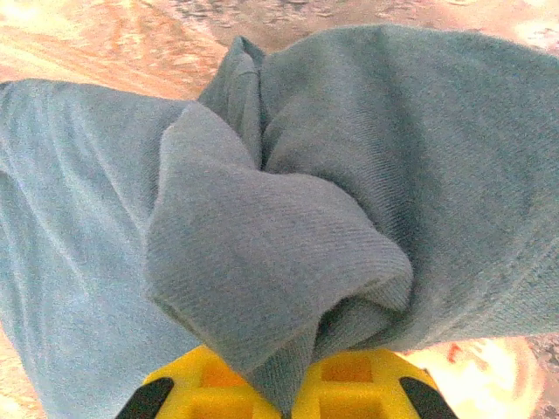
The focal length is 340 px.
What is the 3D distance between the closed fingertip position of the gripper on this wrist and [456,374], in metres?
0.15

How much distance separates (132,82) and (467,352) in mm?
299

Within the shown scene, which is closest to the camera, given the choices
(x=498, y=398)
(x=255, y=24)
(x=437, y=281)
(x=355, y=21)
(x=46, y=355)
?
(x=437, y=281)

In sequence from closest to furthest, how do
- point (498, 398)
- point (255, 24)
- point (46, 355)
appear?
point (46, 355), point (498, 398), point (255, 24)

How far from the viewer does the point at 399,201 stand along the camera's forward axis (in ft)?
0.29

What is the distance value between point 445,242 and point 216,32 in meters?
0.28

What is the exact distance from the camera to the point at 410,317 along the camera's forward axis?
7.6 centimetres

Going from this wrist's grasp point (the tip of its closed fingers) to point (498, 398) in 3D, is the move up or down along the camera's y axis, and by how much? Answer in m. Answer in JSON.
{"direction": "down", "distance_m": 0.083}

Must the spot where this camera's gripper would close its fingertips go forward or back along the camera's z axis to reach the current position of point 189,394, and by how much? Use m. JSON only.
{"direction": "back", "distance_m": 0.034}

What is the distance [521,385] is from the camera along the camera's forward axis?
0.765ft

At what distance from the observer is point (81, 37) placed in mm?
251

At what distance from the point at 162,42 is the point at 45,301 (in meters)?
0.21

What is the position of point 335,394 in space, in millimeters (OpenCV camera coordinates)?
(10, 32, 59)

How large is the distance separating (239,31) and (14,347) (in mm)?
279

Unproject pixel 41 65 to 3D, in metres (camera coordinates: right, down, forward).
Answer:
(-0.168, -0.101, 0.237)

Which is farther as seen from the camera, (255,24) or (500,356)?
(255,24)

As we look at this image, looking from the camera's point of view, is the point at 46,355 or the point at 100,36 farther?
the point at 100,36

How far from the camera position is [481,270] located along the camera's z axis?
77mm

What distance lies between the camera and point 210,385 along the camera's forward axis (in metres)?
0.07

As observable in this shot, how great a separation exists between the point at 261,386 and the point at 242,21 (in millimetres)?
285

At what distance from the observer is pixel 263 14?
0.26 m

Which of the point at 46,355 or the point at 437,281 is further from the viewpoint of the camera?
the point at 46,355

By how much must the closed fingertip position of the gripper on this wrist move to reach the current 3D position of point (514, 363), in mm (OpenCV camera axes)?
(155, 68, 133)

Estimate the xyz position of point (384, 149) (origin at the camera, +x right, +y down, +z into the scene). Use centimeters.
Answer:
(2.8, -1.6, 9.2)

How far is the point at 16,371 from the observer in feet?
0.70

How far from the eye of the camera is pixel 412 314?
0.08 meters
